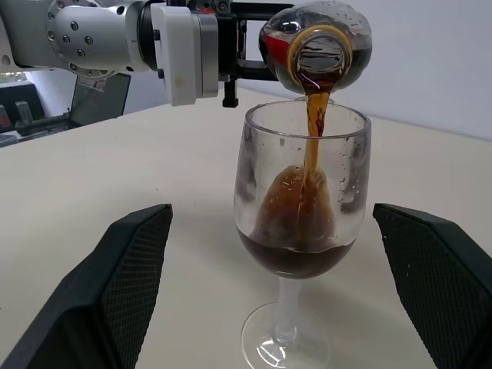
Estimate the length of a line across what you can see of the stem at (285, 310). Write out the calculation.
Actual size ≈ 1.6 cm
Opposite edges: (276, 310), (296, 312)
Size in pixels = √((296 - 276)² + (312 - 310)²) = 20 px
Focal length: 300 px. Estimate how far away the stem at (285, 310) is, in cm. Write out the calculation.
Distance from the camera = focal length · actual size / size in pixels = 300 · 1.6 / 20 = 24.0 cm
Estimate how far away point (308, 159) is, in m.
0.15
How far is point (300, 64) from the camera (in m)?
0.15
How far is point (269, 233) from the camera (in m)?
0.17
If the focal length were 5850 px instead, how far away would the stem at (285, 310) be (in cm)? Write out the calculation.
Distance from the camera = focal length · actual size / size in pixels = 5850 · 1.6 / 20 = 468.0 cm
